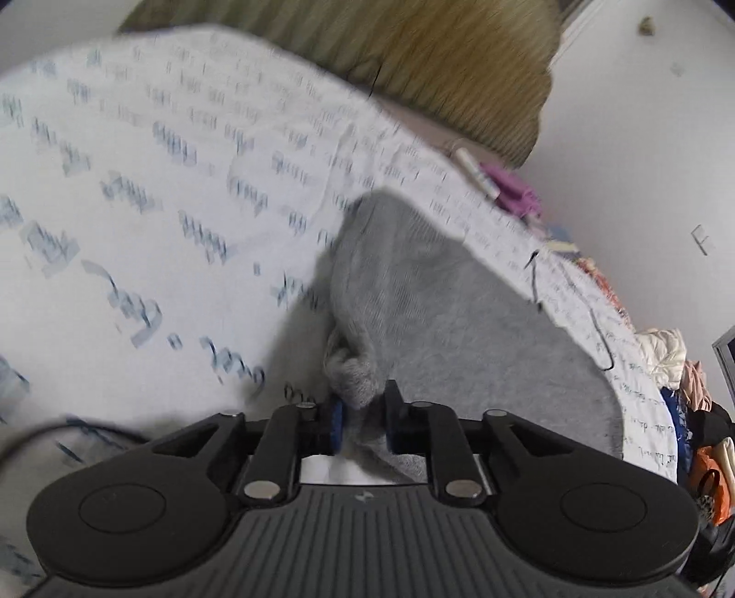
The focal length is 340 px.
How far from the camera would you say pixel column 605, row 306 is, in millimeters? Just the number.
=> 689
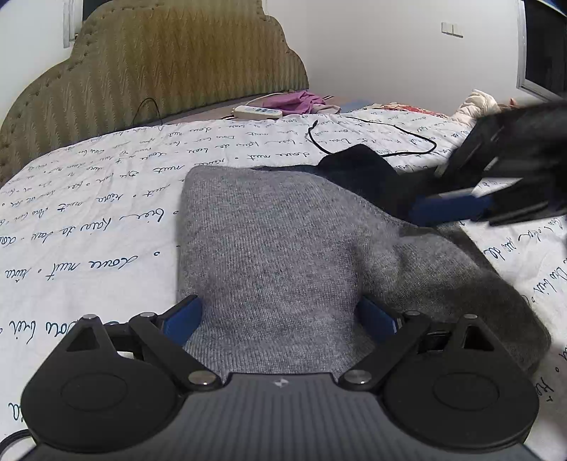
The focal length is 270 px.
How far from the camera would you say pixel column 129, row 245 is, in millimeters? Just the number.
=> 197
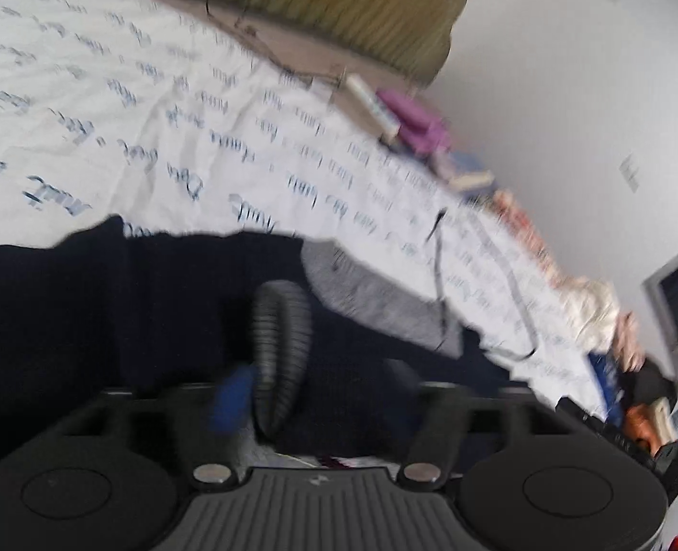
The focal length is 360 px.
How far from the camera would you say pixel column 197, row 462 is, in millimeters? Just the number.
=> 60
